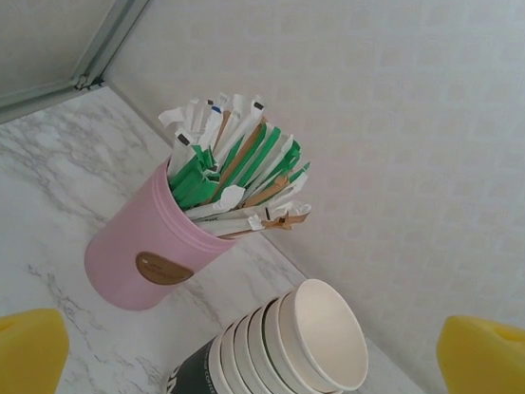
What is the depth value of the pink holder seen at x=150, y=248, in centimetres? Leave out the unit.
33.7
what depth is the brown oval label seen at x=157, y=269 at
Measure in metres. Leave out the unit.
0.348
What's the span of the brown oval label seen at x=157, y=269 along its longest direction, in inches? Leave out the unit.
2.0
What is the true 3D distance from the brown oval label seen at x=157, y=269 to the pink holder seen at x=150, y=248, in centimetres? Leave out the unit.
2.3
